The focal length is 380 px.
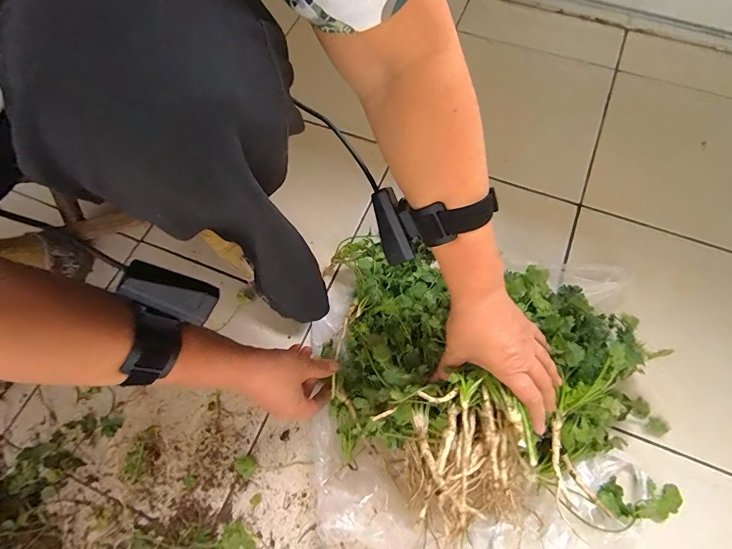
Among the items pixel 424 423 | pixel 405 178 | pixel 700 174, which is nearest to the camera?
pixel 405 178

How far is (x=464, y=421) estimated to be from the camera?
342 millimetres

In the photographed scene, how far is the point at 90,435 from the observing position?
0.491 meters

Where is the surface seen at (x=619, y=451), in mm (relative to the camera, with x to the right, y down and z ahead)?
(303, 212, 437)

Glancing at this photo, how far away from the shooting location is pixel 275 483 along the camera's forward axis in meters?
0.456

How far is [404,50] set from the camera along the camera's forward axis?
0.249 meters

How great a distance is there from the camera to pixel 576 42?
2.466 feet

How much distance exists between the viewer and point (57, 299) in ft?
0.928

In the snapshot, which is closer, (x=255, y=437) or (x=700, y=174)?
(x=255, y=437)

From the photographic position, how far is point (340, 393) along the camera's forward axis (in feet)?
1.497

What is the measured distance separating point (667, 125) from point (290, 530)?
33.01 inches

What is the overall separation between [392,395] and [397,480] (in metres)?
0.141

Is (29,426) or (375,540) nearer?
(375,540)

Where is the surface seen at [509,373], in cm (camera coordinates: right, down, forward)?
(13.2, 9.1, 34.1)

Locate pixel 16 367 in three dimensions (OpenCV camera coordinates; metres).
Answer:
(-0.227, 0.061, 0.256)

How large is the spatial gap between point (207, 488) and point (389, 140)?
1.467 ft

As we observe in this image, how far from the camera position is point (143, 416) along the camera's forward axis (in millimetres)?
495

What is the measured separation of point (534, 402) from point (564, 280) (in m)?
0.230

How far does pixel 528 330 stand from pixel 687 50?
0.720 meters

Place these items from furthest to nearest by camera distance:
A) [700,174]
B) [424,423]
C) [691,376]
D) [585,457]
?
[700,174], [691,376], [585,457], [424,423]

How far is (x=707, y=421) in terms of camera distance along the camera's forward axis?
0.448 metres

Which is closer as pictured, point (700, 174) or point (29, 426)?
point (29, 426)

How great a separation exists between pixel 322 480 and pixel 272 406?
11.8 cm
